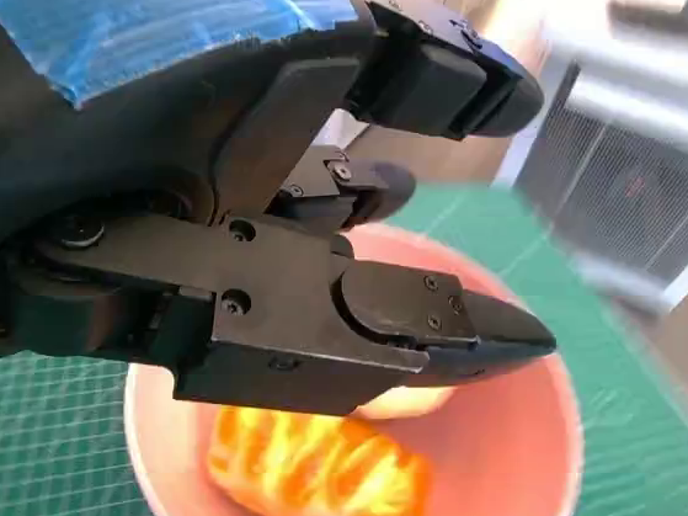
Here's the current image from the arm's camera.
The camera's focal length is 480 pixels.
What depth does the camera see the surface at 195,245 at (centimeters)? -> 6.8
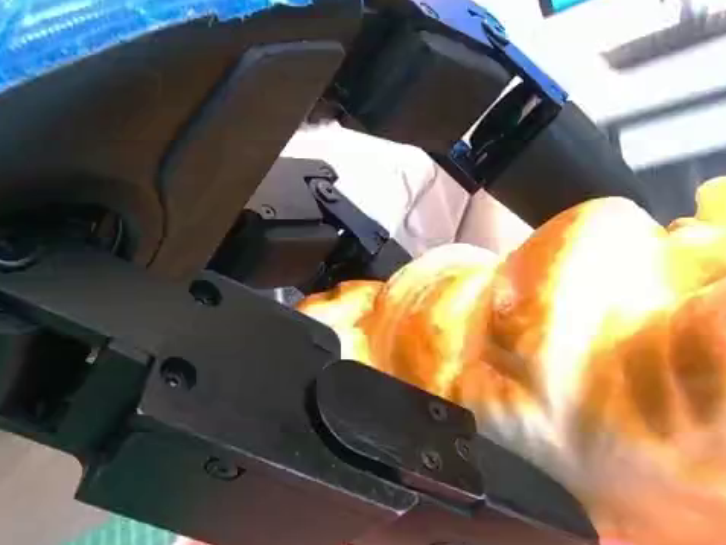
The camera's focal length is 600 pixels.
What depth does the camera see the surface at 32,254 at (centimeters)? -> 5.9
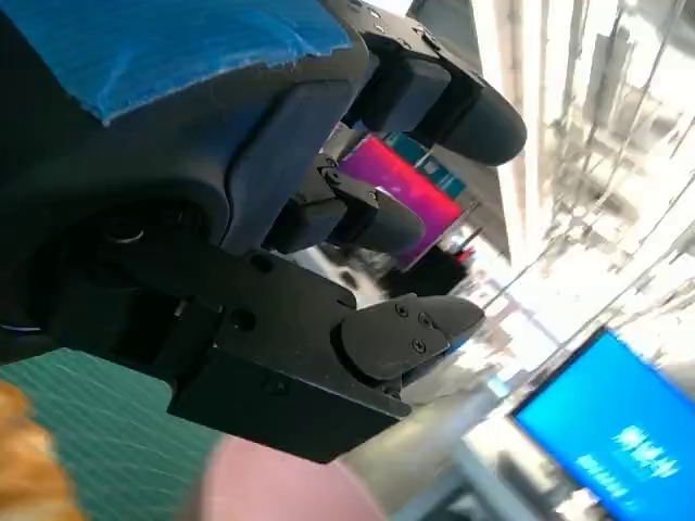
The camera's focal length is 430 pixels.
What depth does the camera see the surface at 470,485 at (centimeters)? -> 116.6
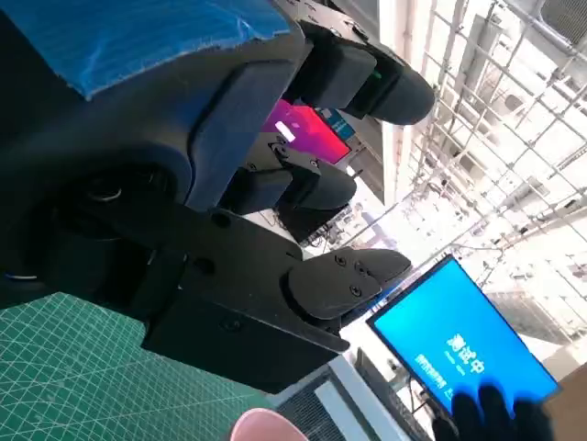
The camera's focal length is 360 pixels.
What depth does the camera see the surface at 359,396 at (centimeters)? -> 110.6
